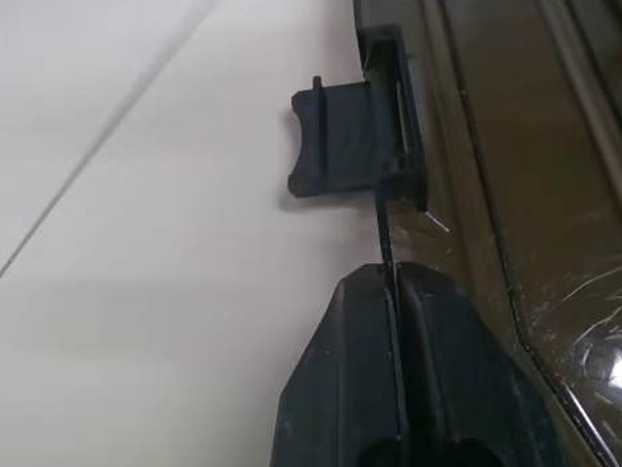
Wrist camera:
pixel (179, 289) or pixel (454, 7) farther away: Pixel (454, 7).
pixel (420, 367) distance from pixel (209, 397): 54 mm.
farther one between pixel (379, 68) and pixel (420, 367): Pixel (379, 68).
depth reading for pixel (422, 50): 138 mm.
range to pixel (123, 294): 121 mm.
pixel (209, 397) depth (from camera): 104 mm.
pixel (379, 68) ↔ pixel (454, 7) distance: 40 mm.
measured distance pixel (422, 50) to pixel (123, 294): 97 mm.
